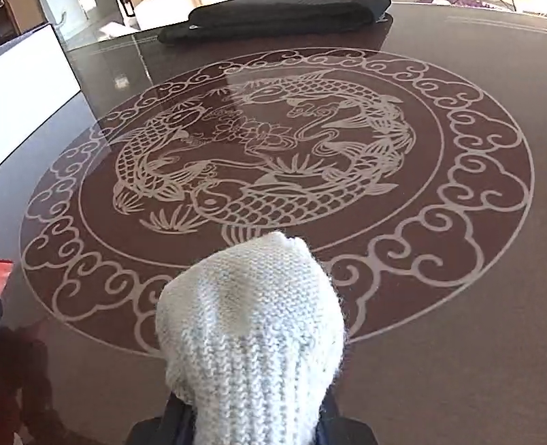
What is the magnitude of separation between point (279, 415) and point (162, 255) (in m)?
0.146

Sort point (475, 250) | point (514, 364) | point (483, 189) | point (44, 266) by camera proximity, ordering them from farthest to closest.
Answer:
point (44, 266), point (483, 189), point (475, 250), point (514, 364)

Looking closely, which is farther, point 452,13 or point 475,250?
point 452,13

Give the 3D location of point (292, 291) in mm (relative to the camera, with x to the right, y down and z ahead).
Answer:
(5, 16, 96)

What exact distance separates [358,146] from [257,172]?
6.3 centimetres

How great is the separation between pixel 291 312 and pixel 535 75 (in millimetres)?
332

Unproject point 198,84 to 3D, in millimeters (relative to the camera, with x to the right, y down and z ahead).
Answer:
(-69, -131, 377)

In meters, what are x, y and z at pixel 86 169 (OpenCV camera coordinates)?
(-0.146, -0.045, 0.305)

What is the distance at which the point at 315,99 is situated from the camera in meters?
0.306

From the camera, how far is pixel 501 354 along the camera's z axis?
135mm

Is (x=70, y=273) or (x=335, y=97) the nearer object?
(x=70, y=273)

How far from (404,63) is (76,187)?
0.930ft

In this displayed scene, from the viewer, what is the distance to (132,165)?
29.0 cm

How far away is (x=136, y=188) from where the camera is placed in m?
0.266

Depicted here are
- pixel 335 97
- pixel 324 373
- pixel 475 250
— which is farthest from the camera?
pixel 335 97

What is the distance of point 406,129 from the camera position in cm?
25.3

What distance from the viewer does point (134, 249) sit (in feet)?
0.723

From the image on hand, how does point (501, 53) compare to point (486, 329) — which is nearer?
point (486, 329)

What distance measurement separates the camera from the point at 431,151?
0.761 feet

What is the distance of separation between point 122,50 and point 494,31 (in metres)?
0.511

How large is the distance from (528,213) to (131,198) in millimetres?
232

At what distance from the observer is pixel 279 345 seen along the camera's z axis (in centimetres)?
8.8

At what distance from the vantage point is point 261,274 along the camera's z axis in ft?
0.325
